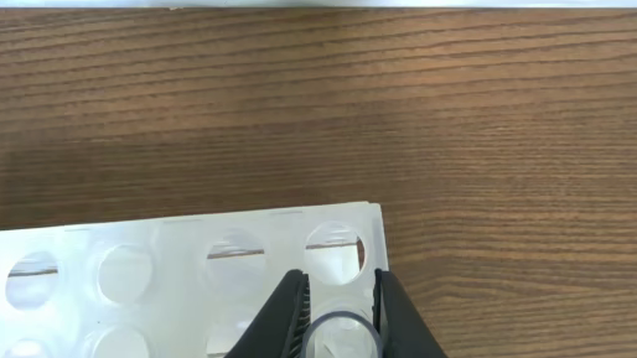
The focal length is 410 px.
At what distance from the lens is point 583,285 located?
210 millimetres

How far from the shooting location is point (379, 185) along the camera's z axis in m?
0.223

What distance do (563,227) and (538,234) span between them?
1.6 centimetres

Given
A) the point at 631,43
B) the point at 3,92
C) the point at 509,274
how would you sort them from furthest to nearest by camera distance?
the point at 631,43 → the point at 3,92 → the point at 509,274

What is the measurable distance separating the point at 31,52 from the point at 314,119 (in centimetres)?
16.8

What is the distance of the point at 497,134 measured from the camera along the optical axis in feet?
0.767

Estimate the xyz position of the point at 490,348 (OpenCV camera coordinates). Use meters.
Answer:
(0.087, 0.086, 0.200)

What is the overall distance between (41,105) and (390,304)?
0.770 ft

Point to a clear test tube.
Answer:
[340, 353]

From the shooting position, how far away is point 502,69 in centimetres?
24.6

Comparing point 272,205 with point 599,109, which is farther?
point 599,109

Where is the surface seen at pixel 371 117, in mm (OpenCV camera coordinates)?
(31, -36, 234)

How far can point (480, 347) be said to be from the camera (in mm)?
201

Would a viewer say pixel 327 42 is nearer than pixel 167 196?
No

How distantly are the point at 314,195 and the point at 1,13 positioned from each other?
21.5 cm

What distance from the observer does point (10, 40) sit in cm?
24.2

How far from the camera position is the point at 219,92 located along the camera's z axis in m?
0.236

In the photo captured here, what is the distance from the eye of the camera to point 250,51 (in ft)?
0.802
